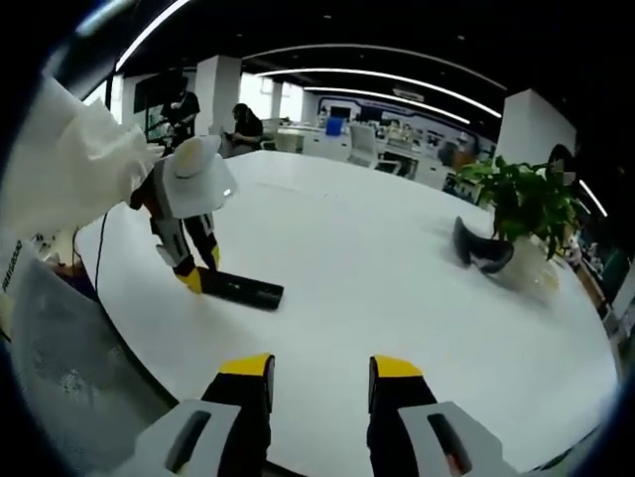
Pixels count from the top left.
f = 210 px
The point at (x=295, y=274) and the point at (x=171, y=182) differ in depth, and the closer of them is the point at (x=171, y=182).
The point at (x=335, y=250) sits 38 centimetres from the camera.
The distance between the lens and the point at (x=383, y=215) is 55 centimetres.
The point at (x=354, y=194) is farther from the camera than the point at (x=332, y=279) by 33 centimetres.
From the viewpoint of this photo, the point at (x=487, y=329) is 25 centimetres away.
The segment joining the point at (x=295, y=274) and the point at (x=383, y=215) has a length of 34 centimetres.
